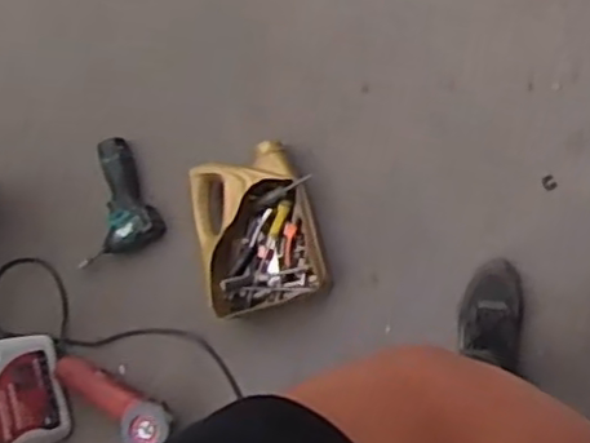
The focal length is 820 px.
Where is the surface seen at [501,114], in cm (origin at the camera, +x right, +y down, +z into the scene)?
(38.4, -19.9, 148.5)

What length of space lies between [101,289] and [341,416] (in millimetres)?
1423

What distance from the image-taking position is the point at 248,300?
150.5 centimetres

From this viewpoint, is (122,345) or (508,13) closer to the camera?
(508,13)

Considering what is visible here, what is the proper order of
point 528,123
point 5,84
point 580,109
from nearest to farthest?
1. point 580,109
2. point 528,123
3. point 5,84

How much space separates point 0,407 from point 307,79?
2.593ft

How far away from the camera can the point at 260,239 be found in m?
1.501

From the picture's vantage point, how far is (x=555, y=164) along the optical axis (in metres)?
1.357

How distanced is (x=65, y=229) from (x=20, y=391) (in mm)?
329

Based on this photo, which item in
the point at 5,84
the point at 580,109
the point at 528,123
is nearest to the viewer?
the point at 580,109

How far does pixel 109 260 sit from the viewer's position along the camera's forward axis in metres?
1.652

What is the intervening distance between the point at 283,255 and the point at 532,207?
45.7 cm

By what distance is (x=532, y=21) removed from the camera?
1.471 m

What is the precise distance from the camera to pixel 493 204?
150.8 cm

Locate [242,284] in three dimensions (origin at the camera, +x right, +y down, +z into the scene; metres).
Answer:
(-0.092, 0.113, 1.497)

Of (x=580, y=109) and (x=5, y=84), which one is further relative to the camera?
(x=5, y=84)

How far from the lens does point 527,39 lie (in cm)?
147.2

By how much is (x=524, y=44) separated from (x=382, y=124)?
0.302 meters

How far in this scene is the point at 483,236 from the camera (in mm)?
1516

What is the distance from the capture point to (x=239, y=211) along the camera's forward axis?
147.3 centimetres

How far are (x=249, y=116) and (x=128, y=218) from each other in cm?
30.3

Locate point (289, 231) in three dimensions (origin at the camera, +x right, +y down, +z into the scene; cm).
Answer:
(-0.7, 1.8, 150.3)

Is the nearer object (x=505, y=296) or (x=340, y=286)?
(x=505, y=296)
